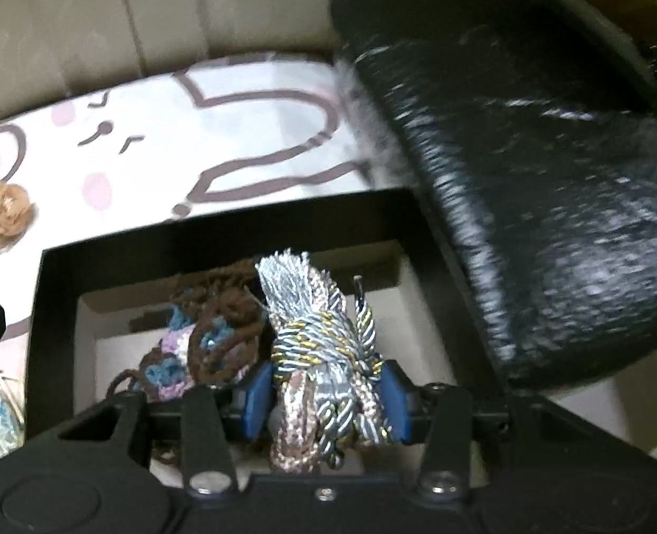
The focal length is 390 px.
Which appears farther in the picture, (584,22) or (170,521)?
(584,22)

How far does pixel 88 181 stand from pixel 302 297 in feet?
0.77

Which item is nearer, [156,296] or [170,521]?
[170,521]

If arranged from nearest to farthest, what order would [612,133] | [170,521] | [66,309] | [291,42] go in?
[170,521] < [66,309] < [612,133] < [291,42]

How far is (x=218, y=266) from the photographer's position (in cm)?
20.1

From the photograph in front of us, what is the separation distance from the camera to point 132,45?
0.32 meters

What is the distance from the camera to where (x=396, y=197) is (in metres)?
0.20

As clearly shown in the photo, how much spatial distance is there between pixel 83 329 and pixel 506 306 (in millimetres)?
216

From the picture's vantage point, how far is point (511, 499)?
1.88 inches

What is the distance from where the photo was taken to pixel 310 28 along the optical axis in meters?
0.35

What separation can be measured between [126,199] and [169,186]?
0.116ft

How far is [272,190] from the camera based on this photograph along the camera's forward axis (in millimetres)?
273

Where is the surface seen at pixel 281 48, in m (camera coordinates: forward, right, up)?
(0.363, -0.049, 0.227)

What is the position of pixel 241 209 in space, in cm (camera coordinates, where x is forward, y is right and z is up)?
(18.1, -4.1, 2.7)

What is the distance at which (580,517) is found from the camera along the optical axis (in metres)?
0.04

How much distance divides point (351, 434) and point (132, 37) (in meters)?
0.40

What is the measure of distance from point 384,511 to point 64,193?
32.6cm

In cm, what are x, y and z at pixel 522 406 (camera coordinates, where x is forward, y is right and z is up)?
(8.1, 4.6, -3.3)

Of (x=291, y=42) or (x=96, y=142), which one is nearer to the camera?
(x=96, y=142)

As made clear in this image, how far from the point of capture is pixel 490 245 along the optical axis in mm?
173

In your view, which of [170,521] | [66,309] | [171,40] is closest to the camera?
[170,521]

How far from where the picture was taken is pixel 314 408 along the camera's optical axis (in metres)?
0.12

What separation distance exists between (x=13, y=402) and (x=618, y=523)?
0.935 ft
